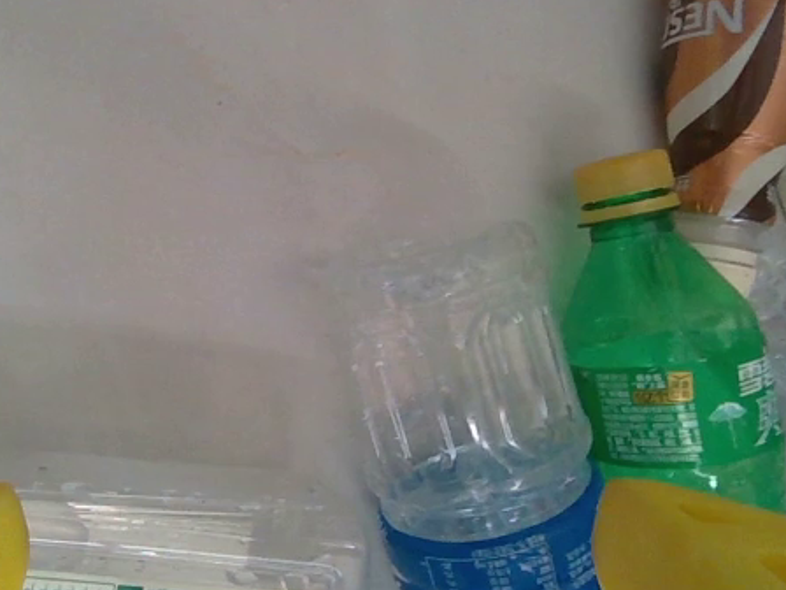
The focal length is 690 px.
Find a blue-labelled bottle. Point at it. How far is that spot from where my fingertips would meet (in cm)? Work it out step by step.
Where the fingertips would meet: at (308, 517), depth ≈ 9.4 cm
Blue-labelled bottle: at (481, 438), depth ≈ 17.1 cm
Forward = object depth − fingertip depth = 17.1 − 9.4 = 7.7 cm
Right of the fingertips ≈ 4.4 cm
Down from the fingertips ≈ 0.9 cm
Straight-line distance = √(forward² + right² + down²) = √(7.7² + 4.4² + 0.9²) = 8.9 cm
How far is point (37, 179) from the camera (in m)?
0.187
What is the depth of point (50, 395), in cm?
18.6
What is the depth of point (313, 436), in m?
0.213
